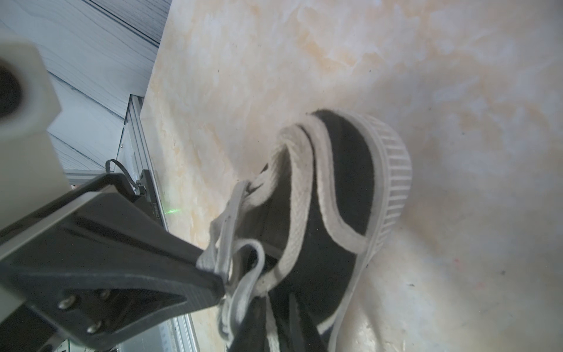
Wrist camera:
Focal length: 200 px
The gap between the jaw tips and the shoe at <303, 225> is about 4.2 centimeters.
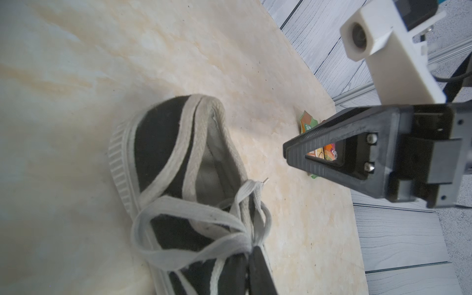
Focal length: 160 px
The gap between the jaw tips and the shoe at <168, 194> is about 5.1 centimeters.
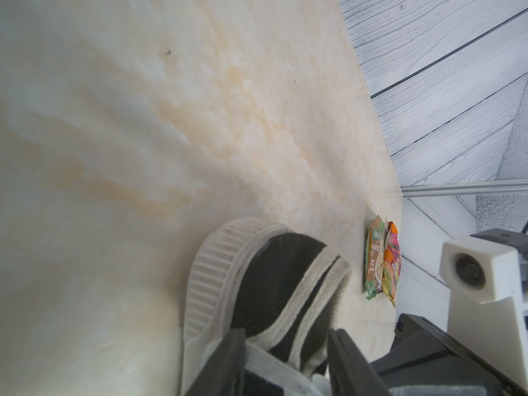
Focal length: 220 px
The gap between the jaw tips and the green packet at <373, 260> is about 38.4 centimeters.
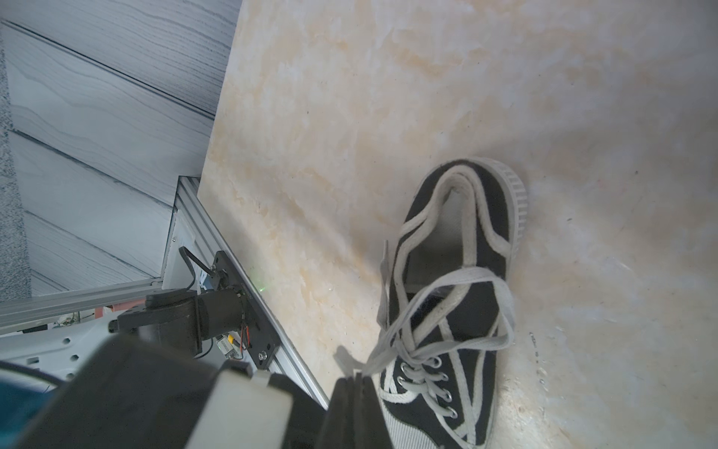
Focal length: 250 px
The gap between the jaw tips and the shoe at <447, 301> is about 7.2 centimeters.
